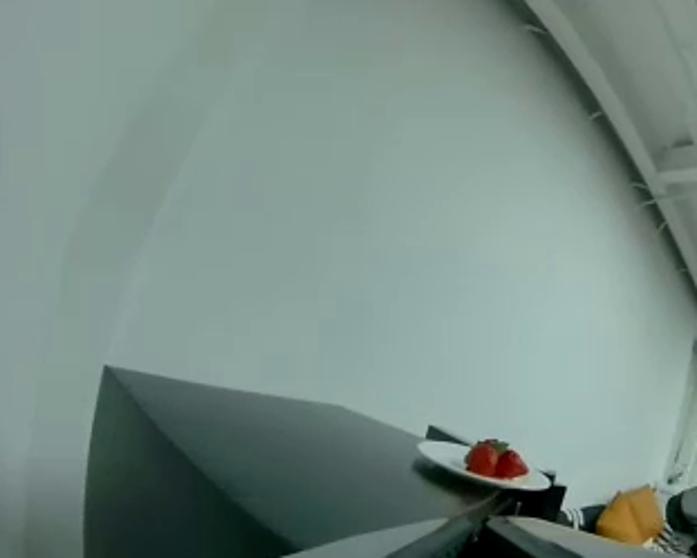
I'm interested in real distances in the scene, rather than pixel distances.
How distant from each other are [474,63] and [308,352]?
1.118 m

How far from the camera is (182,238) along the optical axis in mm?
760

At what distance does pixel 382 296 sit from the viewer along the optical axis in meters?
0.933

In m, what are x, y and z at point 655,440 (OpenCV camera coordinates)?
(2.252, 1.173, 1.631)

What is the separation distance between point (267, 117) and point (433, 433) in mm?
820

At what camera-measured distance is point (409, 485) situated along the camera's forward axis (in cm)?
22.6

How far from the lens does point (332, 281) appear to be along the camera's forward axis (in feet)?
2.898

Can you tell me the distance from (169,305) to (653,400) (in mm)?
2724

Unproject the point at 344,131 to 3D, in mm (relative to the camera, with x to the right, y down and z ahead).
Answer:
(-26, -388, 919)

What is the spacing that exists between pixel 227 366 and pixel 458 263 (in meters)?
0.707

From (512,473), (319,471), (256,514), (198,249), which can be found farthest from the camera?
(198,249)

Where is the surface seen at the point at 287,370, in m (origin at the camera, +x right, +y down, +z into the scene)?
(-0.150, 0.213, 0.824)

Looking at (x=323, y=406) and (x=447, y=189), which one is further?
(x=447, y=189)

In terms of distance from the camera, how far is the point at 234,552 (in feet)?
0.439

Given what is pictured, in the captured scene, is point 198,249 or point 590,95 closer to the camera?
point 198,249

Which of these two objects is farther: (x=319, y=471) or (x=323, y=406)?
(x=323, y=406)

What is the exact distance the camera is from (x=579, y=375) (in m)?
1.262

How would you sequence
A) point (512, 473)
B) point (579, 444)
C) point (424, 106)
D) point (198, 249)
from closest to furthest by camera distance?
point (512, 473) < point (198, 249) < point (424, 106) < point (579, 444)

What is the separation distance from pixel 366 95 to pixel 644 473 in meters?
2.927

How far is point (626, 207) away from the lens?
1.499m

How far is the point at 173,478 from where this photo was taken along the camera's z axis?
184mm

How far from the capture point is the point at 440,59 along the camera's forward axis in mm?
1053

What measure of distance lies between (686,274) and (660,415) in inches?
49.90
